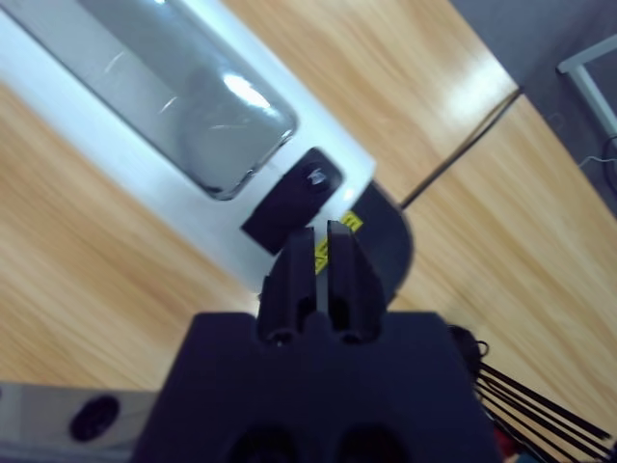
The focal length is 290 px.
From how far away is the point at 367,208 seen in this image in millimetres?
183

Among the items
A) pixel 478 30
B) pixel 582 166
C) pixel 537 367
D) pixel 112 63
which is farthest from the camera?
pixel 582 166

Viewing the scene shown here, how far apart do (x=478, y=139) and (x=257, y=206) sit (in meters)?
0.379

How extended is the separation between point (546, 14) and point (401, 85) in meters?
1.598

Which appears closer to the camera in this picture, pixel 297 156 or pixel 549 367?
pixel 297 156

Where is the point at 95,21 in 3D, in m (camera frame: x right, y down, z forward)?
(-0.084, -0.085, 0.104)

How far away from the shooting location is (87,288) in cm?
30.1

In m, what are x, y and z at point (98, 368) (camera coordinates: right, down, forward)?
(-0.236, 0.134, 0.306)

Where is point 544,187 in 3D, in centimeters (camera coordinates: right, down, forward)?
(33.0, -8.3, 41.1)

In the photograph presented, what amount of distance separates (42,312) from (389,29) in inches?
20.12

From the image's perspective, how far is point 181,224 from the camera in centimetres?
13.0

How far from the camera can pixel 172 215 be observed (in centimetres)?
12.9

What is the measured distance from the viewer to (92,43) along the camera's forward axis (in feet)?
0.345

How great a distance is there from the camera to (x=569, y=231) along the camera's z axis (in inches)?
16.73

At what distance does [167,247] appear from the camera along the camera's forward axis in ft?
1.034

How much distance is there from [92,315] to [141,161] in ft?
0.888

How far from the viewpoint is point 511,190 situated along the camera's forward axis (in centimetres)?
40.0

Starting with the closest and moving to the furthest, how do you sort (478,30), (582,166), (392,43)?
(392,43) < (478,30) < (582,166)

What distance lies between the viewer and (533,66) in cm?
127.3

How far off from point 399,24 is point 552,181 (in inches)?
12.17

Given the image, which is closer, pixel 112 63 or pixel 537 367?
pixel 112 63

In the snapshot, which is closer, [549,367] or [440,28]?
[440,28]

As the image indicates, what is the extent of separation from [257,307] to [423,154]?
28.4 centimetres
